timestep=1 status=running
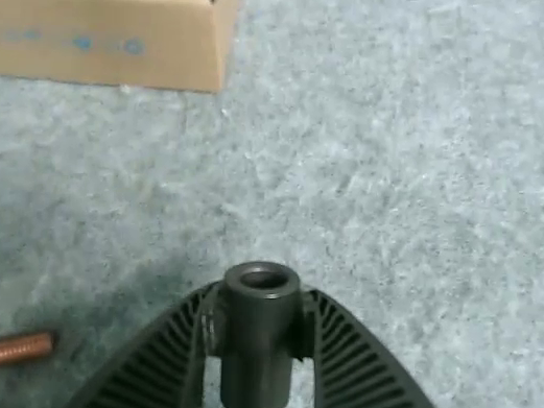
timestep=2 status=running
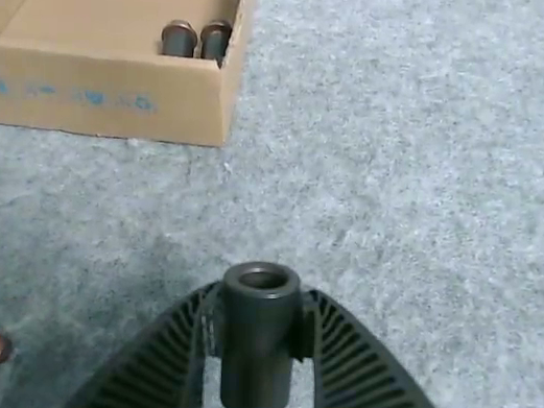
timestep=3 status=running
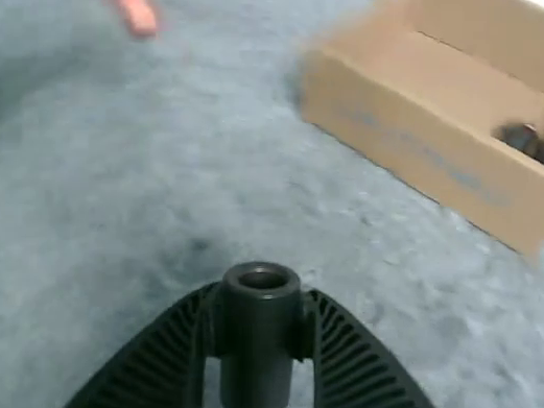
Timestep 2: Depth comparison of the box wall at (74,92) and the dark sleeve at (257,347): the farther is the box wall.
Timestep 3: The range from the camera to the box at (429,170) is 24.8 centimeters.
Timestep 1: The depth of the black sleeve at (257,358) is 11.6 centimeters.
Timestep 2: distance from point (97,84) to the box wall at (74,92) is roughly 1.4 centimeters
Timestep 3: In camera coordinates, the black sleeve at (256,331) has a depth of 11.2 centimeters.
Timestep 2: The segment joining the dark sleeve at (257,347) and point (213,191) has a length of 12.1 centimeters.
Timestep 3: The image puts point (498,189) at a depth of 22.8 centimeters.
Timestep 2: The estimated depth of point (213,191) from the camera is 22.8 centimeters.
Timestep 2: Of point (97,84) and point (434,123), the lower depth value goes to point (97,84).
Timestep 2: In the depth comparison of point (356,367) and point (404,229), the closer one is point (356,367).
